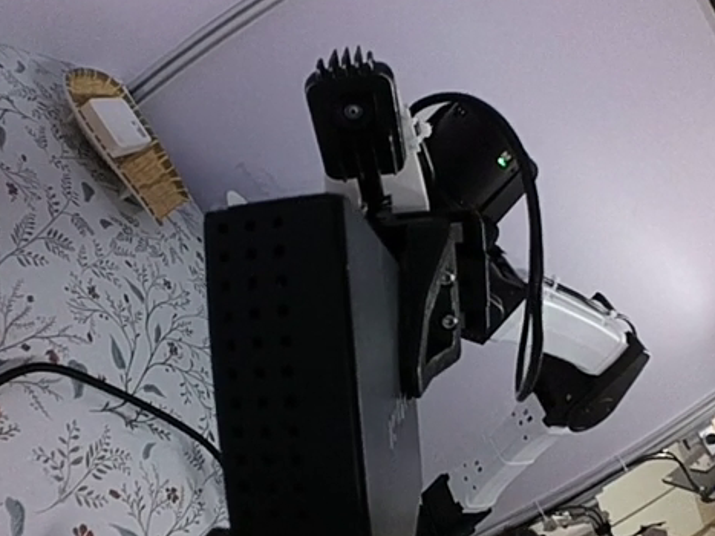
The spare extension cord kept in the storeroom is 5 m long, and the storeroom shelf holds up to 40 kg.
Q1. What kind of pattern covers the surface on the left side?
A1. It has a print of leafy sprigs and small flowers on a pale background.

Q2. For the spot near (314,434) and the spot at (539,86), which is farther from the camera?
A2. The spot at (539,86).

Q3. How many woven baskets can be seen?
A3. One

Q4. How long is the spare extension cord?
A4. 5 m

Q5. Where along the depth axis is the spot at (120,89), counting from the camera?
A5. About 61.4 centimetres.

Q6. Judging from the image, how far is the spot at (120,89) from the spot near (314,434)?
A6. About 66.8 centimetres.

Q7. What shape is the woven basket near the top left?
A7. Long with a rounded end

